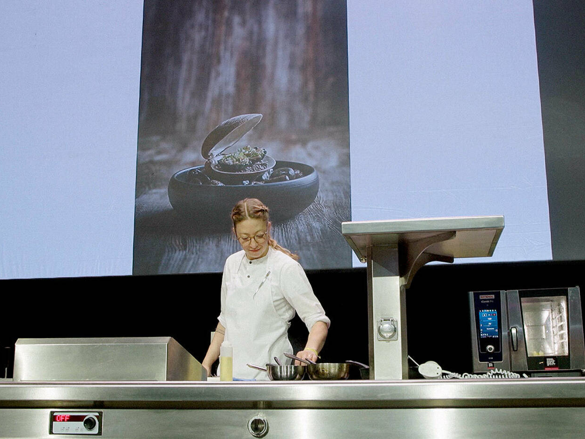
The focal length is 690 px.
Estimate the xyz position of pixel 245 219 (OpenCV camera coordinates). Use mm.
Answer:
(-183, 0, 2687)

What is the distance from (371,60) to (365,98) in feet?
0.66

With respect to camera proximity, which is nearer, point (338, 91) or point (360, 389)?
point (360, 389)

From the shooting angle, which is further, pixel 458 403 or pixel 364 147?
pixel 364 147

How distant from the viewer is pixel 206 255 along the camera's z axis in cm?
344

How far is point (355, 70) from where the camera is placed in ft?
11.3

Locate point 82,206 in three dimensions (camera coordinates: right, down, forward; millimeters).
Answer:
(-1079, -67, 3556)

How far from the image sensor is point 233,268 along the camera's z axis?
9.45 ft

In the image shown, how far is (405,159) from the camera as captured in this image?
3.30 meters

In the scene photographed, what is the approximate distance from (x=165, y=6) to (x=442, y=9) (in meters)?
1.45

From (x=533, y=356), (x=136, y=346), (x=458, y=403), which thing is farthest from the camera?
(x=533, y=356)

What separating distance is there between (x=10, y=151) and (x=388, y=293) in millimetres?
2723

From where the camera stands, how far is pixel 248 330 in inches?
109

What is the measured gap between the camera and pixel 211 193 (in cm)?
349

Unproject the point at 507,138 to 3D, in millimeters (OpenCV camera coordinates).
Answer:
(1013, -379, 3215)

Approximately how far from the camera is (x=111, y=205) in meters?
3.54

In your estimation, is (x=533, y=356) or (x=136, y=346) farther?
(x=533, y=356)

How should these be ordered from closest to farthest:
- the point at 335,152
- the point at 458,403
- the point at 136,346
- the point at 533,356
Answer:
1. the point at 458,403
2. the point at 136,346
3. the point at 533,356
4. the point at 335,152

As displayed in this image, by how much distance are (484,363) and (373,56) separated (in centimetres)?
157

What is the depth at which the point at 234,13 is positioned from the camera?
11.9 ft

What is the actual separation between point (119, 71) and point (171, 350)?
252 centimetres

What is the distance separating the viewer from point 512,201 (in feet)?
10.4

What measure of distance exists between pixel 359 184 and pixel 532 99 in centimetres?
91
